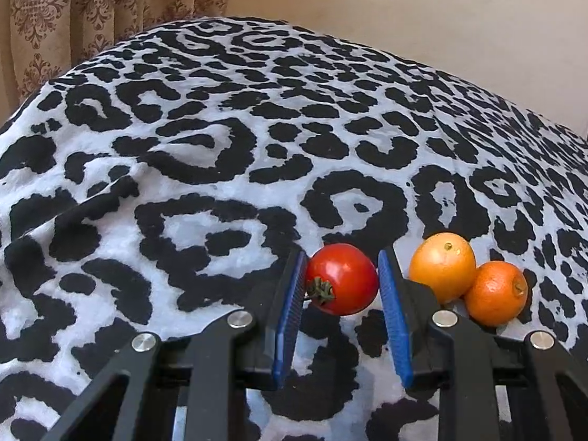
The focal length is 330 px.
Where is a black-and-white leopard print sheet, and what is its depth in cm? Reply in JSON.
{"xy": [162, 175], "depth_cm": 16.8}
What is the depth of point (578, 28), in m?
0.906
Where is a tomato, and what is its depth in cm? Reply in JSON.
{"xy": [340, 279], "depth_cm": 11.7}
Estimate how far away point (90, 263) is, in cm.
12.0
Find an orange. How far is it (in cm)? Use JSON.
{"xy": [443, 263], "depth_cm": 15.3}
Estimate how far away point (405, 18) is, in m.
1.012
